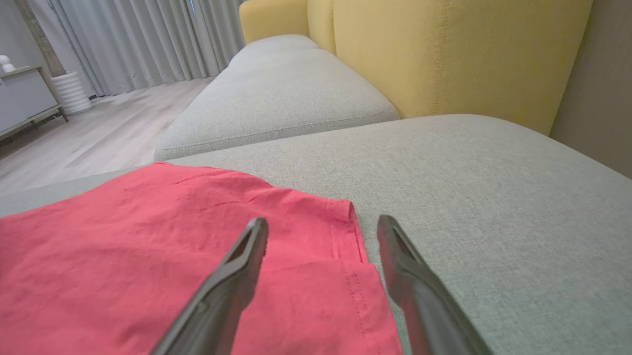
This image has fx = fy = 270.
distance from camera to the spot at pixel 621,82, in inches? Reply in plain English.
Measured from the camera, the spot at pixel 621,82 is 18.1 in away.
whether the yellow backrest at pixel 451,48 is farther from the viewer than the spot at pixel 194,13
no
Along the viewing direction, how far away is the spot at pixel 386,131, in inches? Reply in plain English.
The camera is separated from the spot at pixel 386,131 by 15.9 in.
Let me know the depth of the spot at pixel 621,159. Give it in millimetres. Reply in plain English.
The spot at pixel 621,159 lies at roughly 471 mm from the camera.
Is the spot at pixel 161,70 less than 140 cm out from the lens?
no
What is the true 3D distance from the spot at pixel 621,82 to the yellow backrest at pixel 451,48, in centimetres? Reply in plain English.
The segment joining the spot at pixel 621,82 and the yellow backrest at pixel 451,48 has a length of 29.8 cm.
